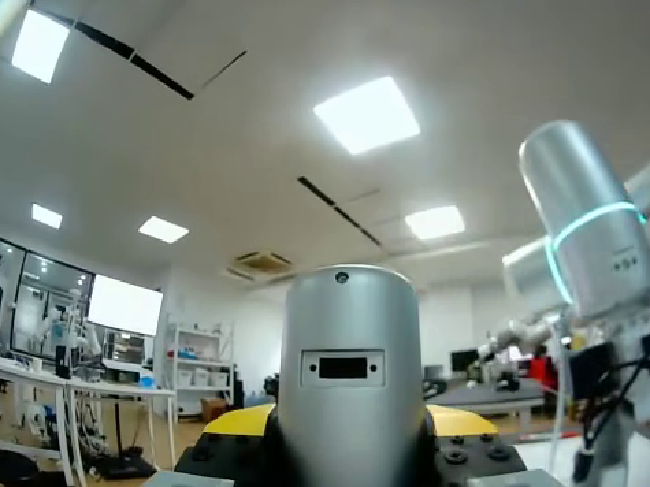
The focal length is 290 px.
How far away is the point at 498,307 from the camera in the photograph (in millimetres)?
4047

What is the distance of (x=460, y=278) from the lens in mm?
4615

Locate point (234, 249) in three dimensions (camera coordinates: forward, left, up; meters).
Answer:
(4.121, 1.325, -0.065)

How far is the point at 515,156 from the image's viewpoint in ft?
7.09

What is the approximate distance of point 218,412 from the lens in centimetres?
365.1

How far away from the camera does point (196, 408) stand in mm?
3711

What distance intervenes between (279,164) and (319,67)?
1.06 m

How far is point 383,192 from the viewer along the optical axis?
288.4 centimetres

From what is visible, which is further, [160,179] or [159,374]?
[159,374]

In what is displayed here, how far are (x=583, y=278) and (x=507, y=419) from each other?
386.6cm

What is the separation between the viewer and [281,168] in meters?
2.60

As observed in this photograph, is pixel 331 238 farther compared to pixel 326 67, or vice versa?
pixel 331 238

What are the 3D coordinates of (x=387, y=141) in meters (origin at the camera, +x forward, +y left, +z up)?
(2.114, -0.465, 0.800)

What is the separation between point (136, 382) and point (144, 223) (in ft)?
7.90

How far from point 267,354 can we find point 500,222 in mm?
4610

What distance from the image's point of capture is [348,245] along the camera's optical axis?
399.1cm

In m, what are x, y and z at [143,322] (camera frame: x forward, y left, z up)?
(1.862, 1.423, -0.543)

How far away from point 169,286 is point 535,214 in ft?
18.23

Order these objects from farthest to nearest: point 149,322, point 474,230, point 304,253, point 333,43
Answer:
1. point 304,253
2. point 474,230
3. point 149,322
4. point 333,43

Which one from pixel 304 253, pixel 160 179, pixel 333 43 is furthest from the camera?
pixel 304 253

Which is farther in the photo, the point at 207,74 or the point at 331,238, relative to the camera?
the point at 331,238

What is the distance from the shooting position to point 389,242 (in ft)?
12.78

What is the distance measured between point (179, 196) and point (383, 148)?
2156 mm
